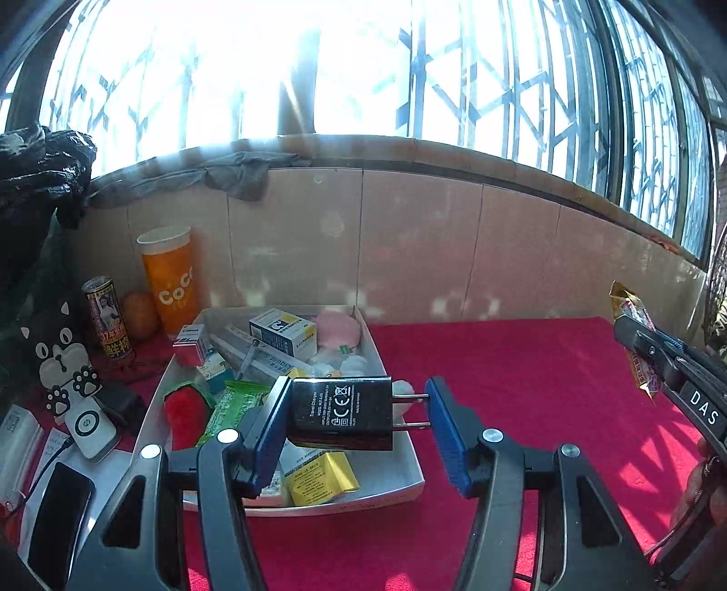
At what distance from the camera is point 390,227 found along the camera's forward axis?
40.3 cm

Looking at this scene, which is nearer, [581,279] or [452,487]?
[452,487]

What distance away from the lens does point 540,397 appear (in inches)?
12.25

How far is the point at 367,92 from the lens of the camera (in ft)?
1.466

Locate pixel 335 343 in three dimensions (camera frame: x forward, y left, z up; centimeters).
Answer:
(37.6, 3.3, -4.7)

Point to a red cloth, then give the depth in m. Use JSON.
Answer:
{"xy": [523, 363], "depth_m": 0.379}

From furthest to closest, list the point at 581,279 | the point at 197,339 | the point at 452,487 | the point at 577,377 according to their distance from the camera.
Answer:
the point at 581,279 → the point at 577,377 → the point at 197,339 → the point at 452,487

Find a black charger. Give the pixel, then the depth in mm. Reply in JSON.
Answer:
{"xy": [341, 411], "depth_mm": 101}

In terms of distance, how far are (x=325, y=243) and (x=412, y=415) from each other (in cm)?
26.5

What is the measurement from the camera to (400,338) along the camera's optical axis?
438 mm

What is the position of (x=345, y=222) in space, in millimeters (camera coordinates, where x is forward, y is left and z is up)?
(392, 21, 125)

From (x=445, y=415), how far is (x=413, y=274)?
368mm

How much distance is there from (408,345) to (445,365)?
0.068 m

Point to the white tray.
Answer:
(390,489)

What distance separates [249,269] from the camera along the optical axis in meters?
0.403

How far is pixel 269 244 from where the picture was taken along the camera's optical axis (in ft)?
1.282

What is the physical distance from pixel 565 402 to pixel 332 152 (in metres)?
0.495

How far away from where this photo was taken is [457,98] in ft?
1.651

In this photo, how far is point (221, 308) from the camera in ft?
1.390

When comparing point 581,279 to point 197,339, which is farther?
point 581,279
